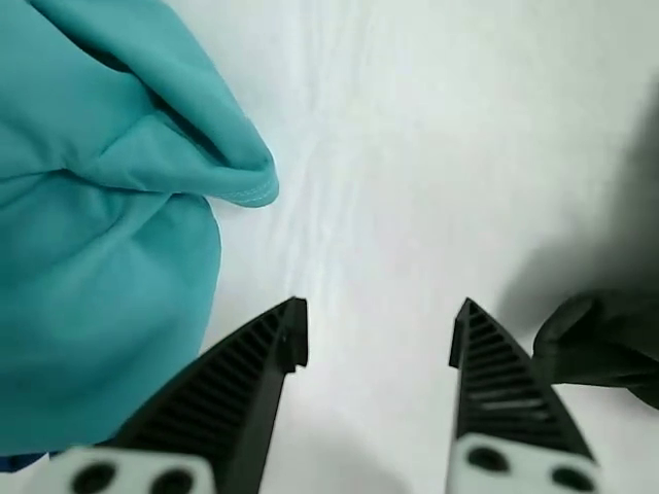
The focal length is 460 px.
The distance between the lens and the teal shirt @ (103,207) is 0.157 m.
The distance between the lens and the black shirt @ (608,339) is 0.194 m.
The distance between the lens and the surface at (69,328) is 0.151 m.
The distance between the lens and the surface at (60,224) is 0.151 m.
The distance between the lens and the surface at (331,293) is 0.225 m.
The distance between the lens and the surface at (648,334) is 0.182 m.
